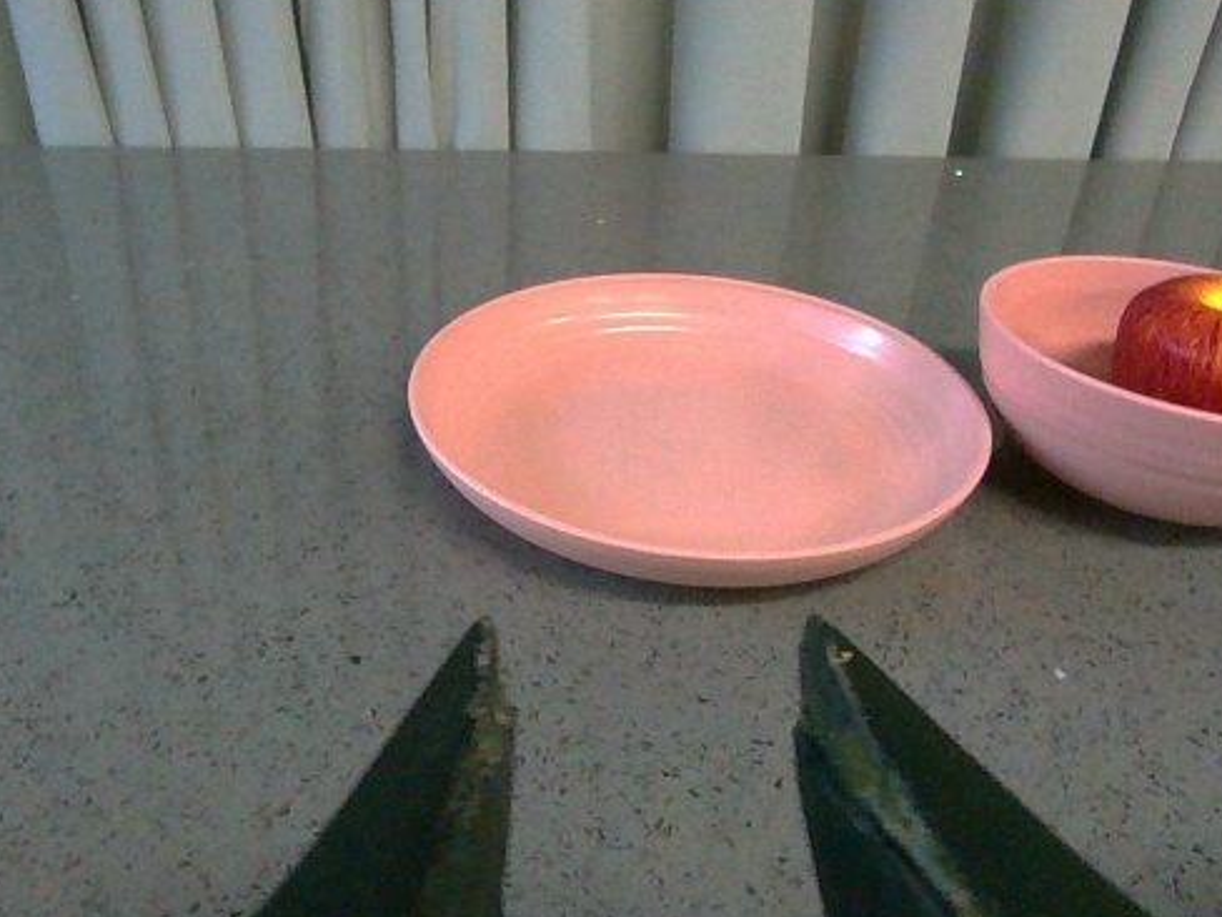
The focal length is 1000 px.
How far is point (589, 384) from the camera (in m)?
0.393
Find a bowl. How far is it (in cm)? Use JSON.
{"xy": [1143, 444], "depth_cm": 28.9}
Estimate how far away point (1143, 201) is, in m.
0.657
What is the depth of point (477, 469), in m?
0.332
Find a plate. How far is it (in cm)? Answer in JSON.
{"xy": [692, 419], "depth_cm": 37.5}
